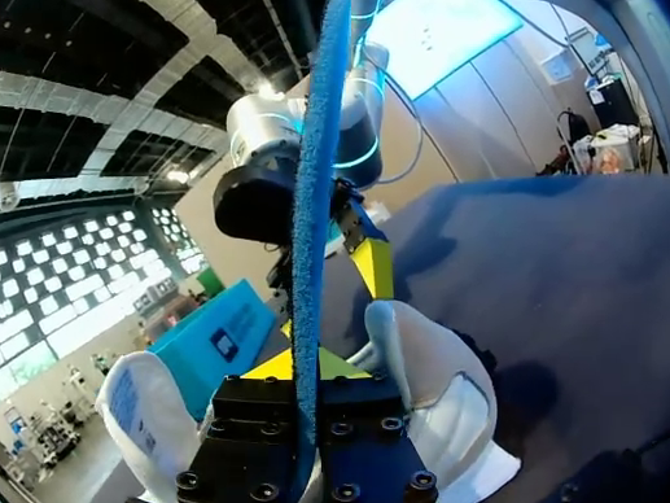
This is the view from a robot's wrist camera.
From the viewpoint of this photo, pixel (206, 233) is 2.5 meters away.
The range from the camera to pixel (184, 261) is 7.1 meters.
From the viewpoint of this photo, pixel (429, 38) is 1.3 meters away.
